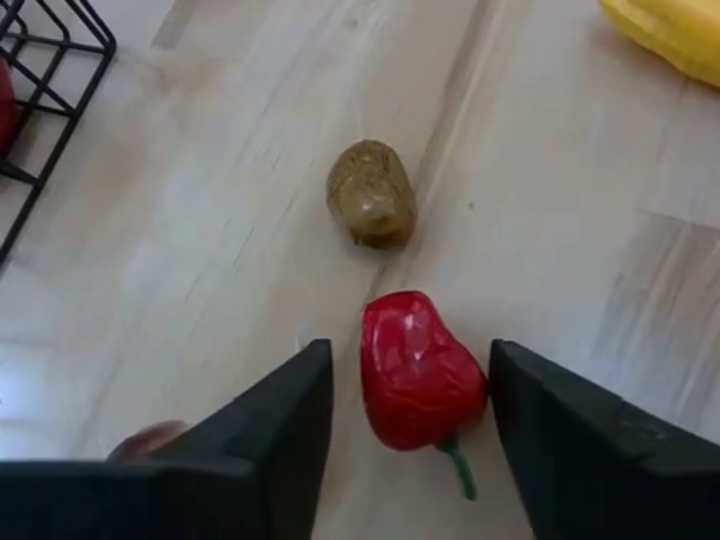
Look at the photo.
Q: Ranking the objects by how close they appear to the image's bottom edge, closest first, does the small brown fruit at (371, 191) rank above the small red pepper at (419, 380)?
Options: no | yes
A: no
Q: Ranked by vertical place in the image, with rank 1 nearest the top edge, which of the small red pepper at (419, 380) or the small brown fruit at (371, 191) has the lower-numbered rank?
Options: the small brown fruit | the small red pepper
A: the small brown fruit
